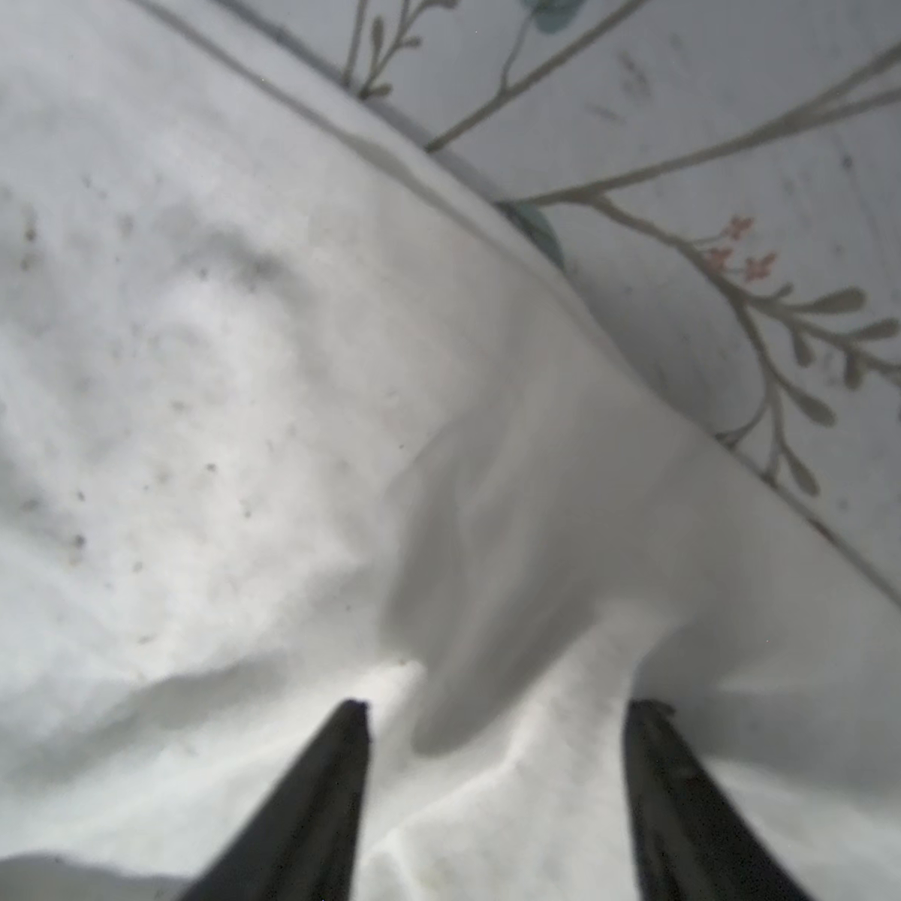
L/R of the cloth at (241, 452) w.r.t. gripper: left
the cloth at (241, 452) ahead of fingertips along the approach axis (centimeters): 3
